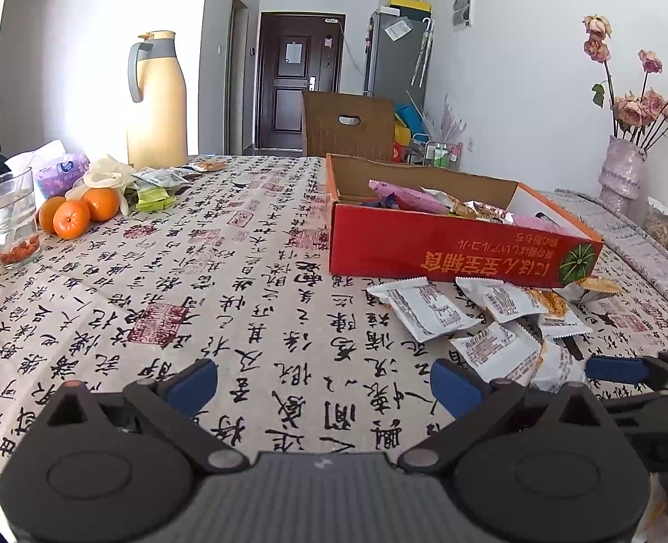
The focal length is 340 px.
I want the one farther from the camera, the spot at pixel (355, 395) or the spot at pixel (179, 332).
The spot at pixel (179, 332)
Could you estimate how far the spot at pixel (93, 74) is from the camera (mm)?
2040 mm
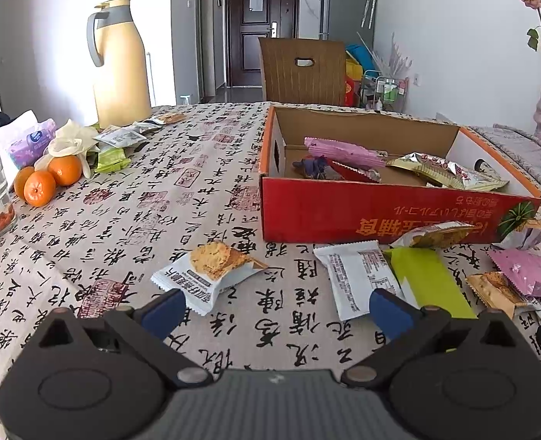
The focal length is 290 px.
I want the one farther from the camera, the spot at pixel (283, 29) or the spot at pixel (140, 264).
The spot at pixel (283, 29)
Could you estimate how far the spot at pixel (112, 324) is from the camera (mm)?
76 mm
